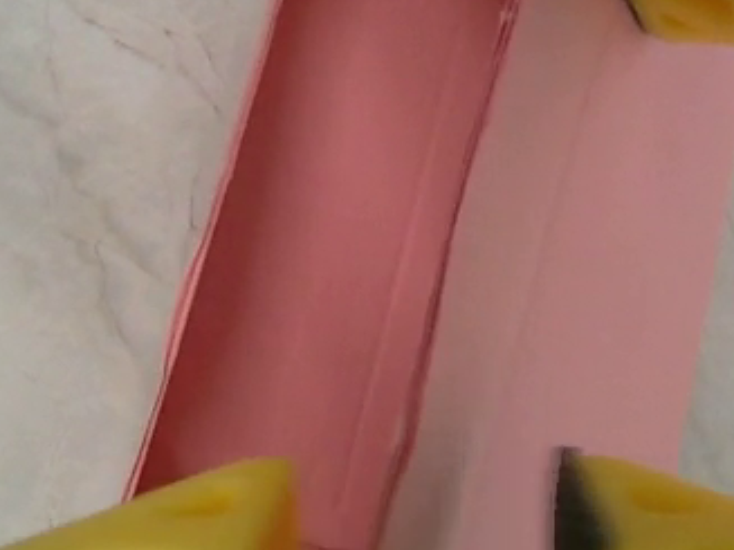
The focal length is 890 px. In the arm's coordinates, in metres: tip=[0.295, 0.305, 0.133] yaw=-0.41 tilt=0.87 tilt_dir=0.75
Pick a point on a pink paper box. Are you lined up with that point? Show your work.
Pink paper box: at (450, 99)
Spot straight below the gripper: (201, 483)
Offset right in the picture ≈ 0.055 m
Offset up in the picture ≈ 0.096 m
Picture right, in the arm's axes = (cos(yaw), sin(yaw)) = (cos(-0.41), sin(-0.41)) = (0.917, -0.399)
Picture up, in the arm's axes = (-sin(yaw), cos(yaw)) = (0.399, 0.917)
Move = offset right · picture right + offset up · picture up = 0.055 · (0.917, -0.399) + 0.096 · (0.399, 0.917) = (0.089, 0.066) m
Goal = tip + move = (0.295, 0.305) + (0.089, 0.066) = (0.384, 0.371) m
Distance to move = √(0.089² + 0.066²) = 0.111 m
Lined up (within 0.02 m)? 0.111 ≥ 0.02, so no
